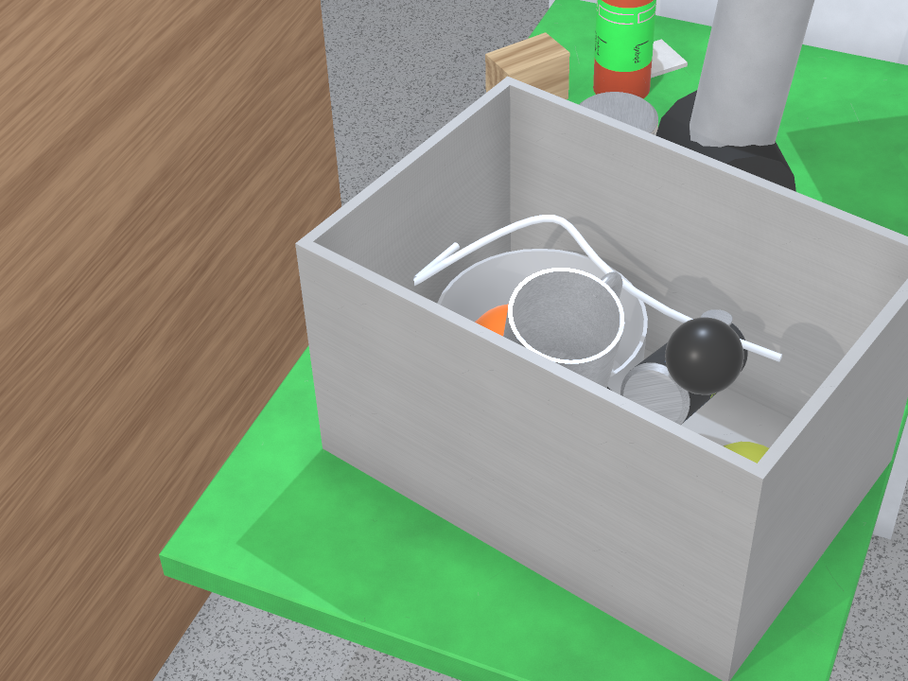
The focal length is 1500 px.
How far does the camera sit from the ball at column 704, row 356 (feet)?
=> 3.3
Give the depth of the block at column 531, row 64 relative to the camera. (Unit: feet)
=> 5.0
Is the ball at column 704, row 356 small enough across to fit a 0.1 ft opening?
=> No
